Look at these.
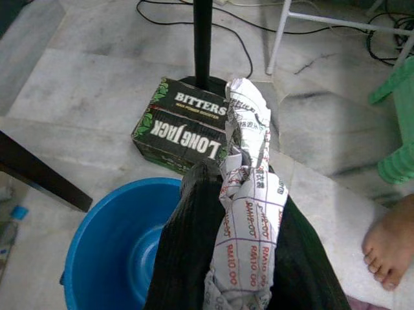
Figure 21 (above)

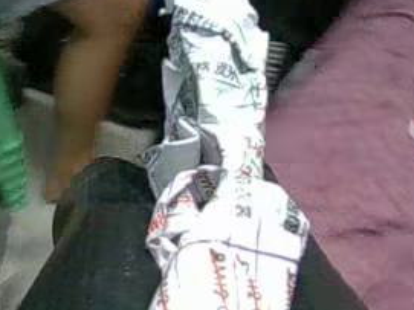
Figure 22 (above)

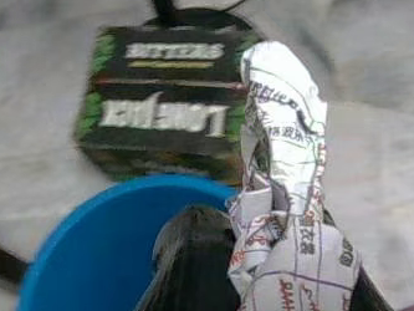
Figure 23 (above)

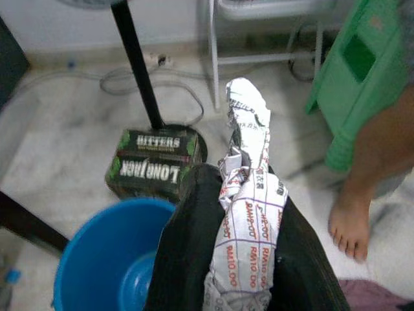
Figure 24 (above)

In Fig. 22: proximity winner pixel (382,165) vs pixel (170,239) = pixel (170,239)
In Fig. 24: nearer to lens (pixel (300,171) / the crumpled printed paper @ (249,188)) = crumpled printed paper @ (249,188)
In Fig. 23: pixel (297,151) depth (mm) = 74
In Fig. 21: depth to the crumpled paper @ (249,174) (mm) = 64
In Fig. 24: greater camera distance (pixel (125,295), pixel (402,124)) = pixel (125,295)
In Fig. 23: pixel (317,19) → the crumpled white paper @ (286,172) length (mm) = 839
